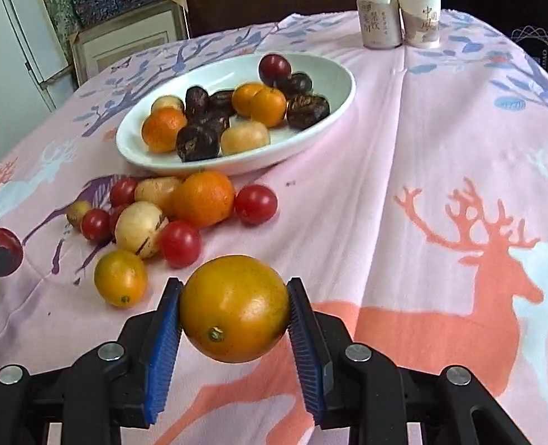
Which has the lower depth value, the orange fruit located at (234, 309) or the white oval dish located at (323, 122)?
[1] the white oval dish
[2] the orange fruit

2

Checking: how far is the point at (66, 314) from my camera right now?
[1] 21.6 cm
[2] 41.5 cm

1

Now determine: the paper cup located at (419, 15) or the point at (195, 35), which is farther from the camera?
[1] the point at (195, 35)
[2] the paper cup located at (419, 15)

1

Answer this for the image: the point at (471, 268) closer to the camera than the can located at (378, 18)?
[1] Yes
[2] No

1

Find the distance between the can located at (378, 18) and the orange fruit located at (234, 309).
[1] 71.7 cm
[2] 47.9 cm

2

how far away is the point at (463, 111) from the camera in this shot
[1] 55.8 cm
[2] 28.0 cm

2

